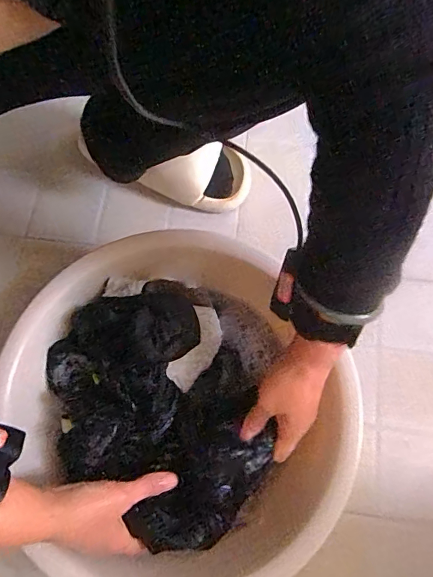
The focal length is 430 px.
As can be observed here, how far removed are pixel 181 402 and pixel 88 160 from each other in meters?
0.391

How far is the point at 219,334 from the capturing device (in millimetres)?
511

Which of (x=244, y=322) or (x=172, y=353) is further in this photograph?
(x=244, y=322)

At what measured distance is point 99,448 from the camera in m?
0.457

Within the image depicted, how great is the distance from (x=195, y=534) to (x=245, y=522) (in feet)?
0.168

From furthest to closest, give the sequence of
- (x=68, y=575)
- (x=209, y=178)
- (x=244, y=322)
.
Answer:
(x=209, y=178) > (x=244, y=322) > (x=68, y=575)

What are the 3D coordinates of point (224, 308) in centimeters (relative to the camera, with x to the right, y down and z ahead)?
(1.1, 2.5, 54.5)

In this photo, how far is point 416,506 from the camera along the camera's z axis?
1.706 feet

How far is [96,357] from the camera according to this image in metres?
0.486

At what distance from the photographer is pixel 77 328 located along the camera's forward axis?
1.632 ft

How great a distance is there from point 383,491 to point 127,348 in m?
0.355

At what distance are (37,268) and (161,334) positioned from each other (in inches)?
11.10

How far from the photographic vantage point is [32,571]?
0.507 m

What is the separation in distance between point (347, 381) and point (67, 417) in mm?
309

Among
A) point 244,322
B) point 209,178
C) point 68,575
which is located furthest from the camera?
point 209,178

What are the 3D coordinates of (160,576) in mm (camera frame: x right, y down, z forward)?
(-54, 275, 414)

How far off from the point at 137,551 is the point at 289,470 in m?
0.169

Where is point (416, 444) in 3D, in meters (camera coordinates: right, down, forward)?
(0.250, 0.195, 0.542)

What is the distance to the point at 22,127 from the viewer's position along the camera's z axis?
642 millimetres

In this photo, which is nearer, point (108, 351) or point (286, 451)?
point (286, 451)

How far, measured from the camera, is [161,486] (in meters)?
0.422

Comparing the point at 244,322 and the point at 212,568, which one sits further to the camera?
the point at 244,322

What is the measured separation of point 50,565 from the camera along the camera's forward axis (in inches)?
15.60
